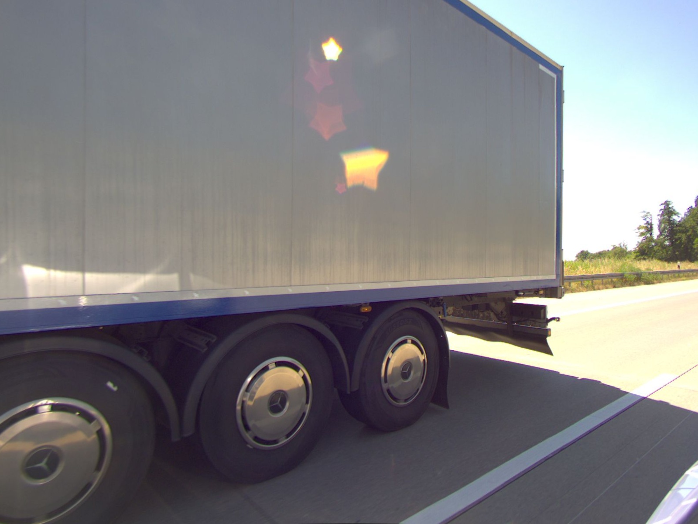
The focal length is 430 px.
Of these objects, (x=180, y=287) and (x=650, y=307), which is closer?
(x=180, y=287)

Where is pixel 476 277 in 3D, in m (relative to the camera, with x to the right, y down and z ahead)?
(1.27, 0.15, 4.31)

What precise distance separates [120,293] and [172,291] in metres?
0.25

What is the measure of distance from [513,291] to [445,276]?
2.03 meters

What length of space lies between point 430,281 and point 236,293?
1.84m

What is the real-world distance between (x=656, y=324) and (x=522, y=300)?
584cm

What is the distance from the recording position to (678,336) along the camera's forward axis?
8068 mm

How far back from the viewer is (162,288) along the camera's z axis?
7.56 ft

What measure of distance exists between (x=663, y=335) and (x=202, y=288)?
29.8 feet

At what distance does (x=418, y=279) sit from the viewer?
142 inches

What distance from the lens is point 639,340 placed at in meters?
7.71

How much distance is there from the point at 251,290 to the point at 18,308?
1.12m

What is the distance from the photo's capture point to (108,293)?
212 cm

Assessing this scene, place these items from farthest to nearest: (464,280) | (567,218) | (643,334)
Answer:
(643,334) > (567,218) > (464,280)

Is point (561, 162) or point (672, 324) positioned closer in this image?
point (561, 162)

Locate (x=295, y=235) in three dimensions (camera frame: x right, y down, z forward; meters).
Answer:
(-0.39, -0.19, 3.17)

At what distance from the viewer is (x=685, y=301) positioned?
14801 mm

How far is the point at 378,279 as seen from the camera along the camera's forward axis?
11.1 feet

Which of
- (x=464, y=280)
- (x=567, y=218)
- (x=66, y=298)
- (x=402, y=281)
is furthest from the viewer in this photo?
(x=567, y=218)

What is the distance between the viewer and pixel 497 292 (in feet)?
17.3

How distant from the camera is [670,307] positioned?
12879 mm

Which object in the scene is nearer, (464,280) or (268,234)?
(268,234)

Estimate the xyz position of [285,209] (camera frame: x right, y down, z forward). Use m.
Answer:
(-0.45, -0.36, 3.08)
